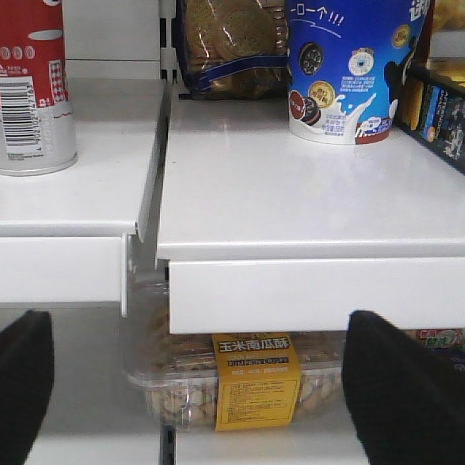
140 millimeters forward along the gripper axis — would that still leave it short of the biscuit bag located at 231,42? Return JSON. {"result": true}
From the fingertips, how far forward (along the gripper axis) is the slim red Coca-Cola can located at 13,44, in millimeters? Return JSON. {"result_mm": 154}
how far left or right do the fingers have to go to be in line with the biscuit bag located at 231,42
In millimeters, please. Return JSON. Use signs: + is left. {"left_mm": -30}
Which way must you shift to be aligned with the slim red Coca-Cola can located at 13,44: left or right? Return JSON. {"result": "left"}
